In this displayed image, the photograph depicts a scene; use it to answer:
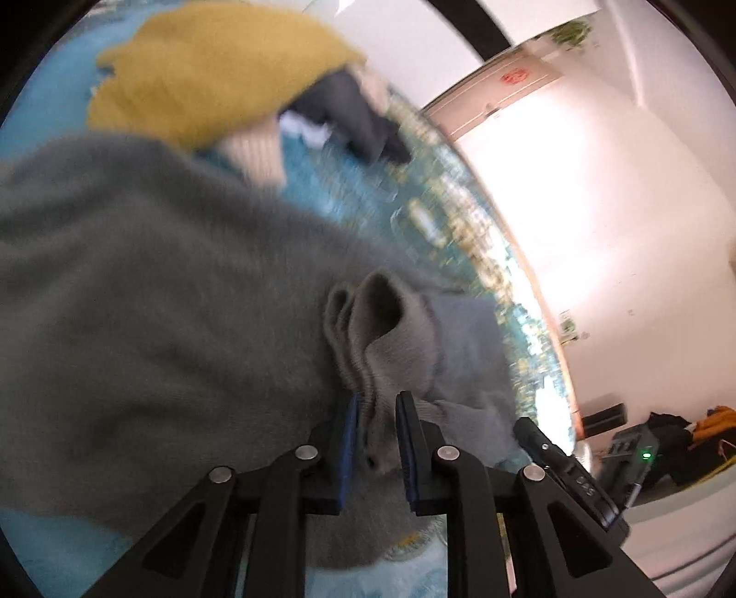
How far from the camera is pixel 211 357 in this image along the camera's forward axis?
0.119 meters

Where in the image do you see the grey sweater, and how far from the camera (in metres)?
[152,285], 0.108 metres

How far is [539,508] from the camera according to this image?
0.052m

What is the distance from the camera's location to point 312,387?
147 millimetres

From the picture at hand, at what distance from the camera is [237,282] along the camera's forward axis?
14.1cm

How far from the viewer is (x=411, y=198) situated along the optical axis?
0.348 meters

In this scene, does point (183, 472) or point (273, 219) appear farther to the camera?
point (273, 219)

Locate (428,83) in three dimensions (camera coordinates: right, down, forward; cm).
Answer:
(33.7, -144.6, 124.7)

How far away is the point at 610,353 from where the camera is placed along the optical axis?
1.469 metres

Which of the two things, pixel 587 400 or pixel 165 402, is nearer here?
pixel 165 402

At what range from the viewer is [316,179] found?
0.751 feet

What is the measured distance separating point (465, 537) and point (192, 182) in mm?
200

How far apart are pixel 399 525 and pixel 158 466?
14.1 centimetres

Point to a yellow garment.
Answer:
(207, 69)

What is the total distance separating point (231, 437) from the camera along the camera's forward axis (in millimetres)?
114

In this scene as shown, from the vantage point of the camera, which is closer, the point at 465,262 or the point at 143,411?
the point at 143,411

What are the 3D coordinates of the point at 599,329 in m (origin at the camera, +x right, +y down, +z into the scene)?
(1.638, 0.083, 1.554)

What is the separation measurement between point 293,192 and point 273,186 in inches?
0.75

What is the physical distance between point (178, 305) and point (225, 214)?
6.0 cm
